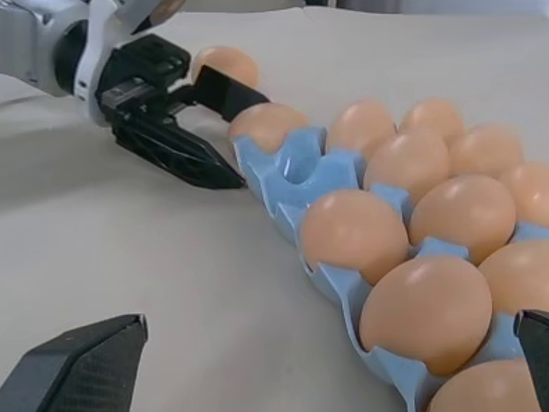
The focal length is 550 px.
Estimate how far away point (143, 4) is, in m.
0.29
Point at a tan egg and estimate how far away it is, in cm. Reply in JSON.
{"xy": [427, 311], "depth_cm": 18.7}
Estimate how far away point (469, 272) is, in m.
0.20
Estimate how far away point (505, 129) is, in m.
0.31
